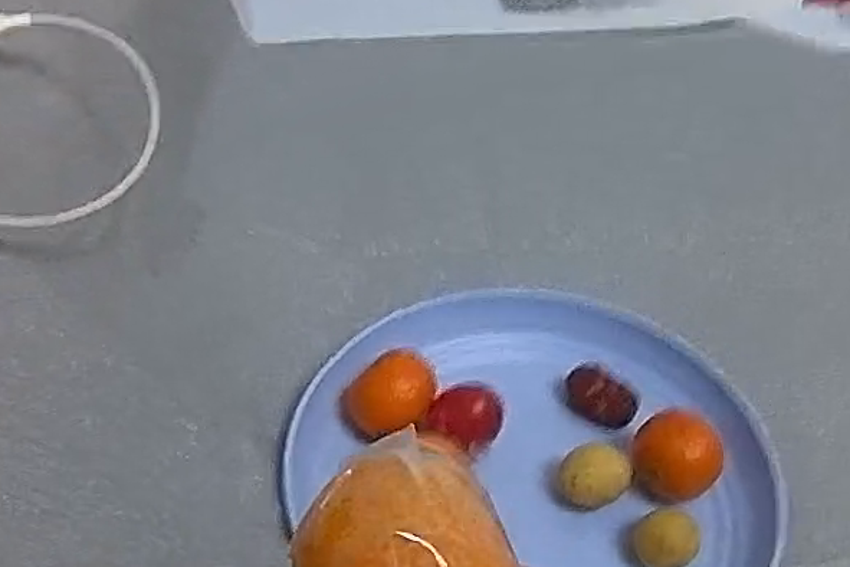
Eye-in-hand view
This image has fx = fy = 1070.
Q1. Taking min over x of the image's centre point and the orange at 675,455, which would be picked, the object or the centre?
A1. the centre

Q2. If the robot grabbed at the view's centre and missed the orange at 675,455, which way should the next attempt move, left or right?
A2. right

